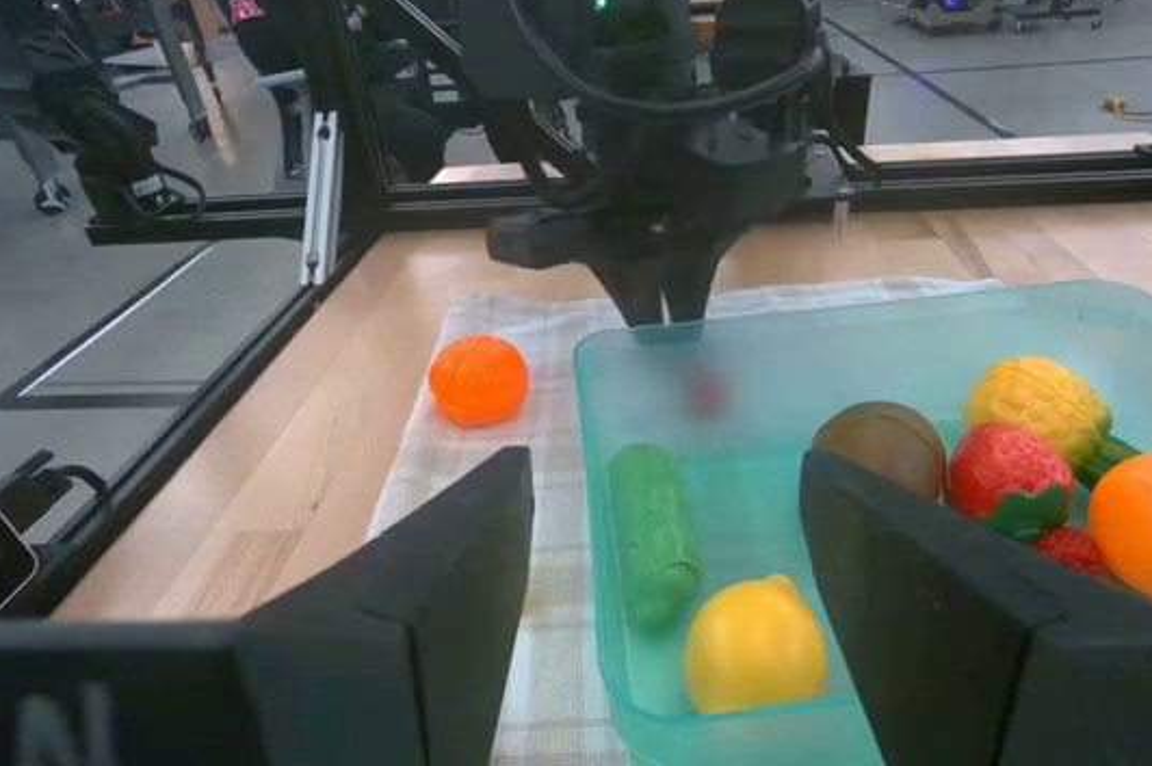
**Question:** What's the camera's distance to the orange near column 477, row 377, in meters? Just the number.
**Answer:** 0.362

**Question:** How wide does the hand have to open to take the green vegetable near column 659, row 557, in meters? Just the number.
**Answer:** 0.028

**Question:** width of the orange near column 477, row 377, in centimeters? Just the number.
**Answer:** 5.1

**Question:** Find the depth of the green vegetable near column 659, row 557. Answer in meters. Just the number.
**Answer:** 0.256

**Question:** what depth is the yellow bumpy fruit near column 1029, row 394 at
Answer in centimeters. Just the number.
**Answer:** 29.4

